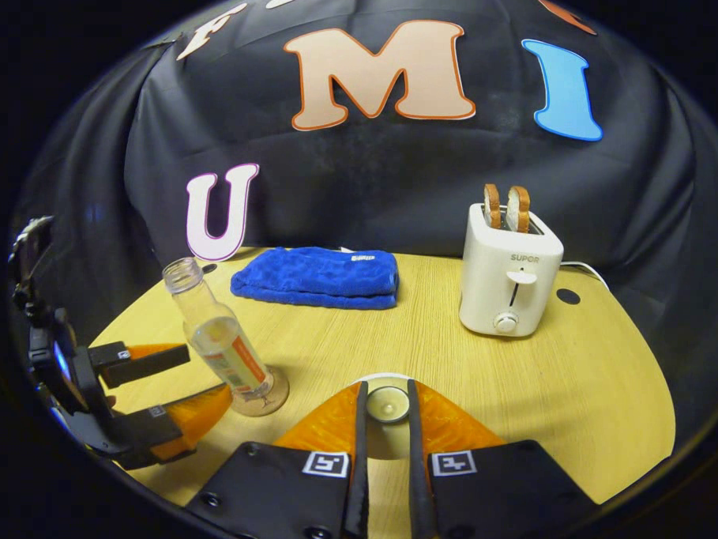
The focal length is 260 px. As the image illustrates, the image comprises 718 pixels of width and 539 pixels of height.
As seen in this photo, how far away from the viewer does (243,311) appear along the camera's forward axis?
0.444 meters

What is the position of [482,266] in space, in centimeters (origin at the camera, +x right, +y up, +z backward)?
(15.6, 0.5, -29.6)

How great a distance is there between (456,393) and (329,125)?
0.592 m

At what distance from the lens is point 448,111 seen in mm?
396

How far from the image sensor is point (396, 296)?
447 millimetres

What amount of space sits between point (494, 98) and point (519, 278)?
42.5cm

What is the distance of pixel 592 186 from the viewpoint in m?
0.334

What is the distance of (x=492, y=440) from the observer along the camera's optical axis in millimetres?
70

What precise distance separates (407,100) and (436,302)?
1.507ft

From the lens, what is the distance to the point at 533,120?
0.340 meters

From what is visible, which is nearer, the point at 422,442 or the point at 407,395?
the point at 422,442

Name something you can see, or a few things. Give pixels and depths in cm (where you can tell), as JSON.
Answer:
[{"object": "toaster", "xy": [509, 279], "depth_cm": 27.6}, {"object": "blue towel", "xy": [317, 277], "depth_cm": 48.4}, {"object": "table", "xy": [592, 397]}, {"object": "teacup lid", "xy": [387, 403], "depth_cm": 11.9}]

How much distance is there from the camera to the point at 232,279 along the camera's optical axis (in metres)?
0.486

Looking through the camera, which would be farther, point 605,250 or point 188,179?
point 188,179

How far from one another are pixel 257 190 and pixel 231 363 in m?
0.537

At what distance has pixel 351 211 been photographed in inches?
23.41

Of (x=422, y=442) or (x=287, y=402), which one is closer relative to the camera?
(x=422, y=442)

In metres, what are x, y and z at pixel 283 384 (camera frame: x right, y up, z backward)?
(-0.101, -0.164, -0.284)
